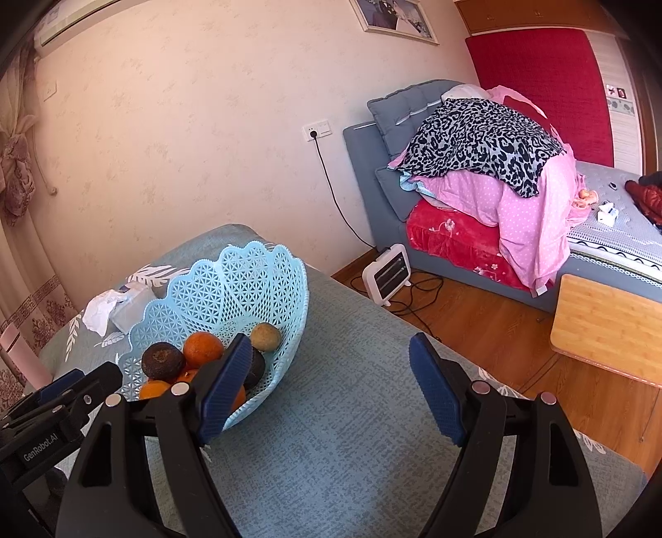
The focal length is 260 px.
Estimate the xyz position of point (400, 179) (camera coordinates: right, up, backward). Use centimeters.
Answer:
(39.1, 49.8, -127.9)

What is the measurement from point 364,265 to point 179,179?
1209 mm

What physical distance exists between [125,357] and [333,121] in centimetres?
148.7

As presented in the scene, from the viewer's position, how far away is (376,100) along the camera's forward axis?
3.871ft

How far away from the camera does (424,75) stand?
160.4cm

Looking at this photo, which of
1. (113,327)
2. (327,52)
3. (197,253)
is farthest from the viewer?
(327,52)

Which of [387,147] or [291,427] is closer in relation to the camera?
[291,427]

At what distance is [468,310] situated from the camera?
1081 mm

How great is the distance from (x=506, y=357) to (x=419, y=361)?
3.411ft

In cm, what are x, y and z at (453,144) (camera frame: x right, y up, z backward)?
(61.8, 62.8, -103.5)

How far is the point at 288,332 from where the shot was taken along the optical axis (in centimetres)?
21.1

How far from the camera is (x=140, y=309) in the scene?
0.341m

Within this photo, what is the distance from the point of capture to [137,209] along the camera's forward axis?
0.871 meters

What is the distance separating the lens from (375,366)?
0.169 meters

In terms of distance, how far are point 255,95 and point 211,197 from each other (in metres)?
0.568

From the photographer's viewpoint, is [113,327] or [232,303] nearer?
[232,303]

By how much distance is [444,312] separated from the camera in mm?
1134

